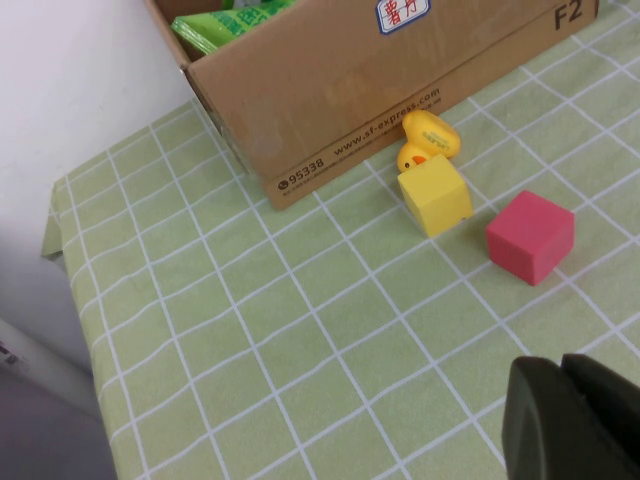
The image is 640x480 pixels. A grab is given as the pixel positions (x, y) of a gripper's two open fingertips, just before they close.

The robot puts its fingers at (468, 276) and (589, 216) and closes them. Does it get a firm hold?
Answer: Yes

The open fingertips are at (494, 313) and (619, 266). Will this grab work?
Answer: No

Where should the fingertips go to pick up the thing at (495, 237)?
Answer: [[473, 248], [590, 243]]

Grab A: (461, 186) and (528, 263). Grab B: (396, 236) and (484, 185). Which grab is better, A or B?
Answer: B

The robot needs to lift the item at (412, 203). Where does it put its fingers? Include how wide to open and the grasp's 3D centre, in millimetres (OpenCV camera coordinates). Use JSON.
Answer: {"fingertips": [[400, 224], [472, 186]], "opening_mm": 59, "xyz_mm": [88, -31, 445]}

